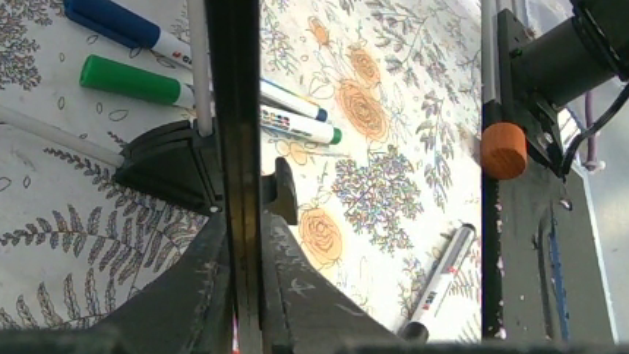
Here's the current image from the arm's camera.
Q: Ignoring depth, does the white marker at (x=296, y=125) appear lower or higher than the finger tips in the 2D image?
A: higher
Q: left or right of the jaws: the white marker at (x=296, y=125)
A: right
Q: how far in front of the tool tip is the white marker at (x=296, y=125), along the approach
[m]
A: 0.123
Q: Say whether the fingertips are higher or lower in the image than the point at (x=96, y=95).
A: lower
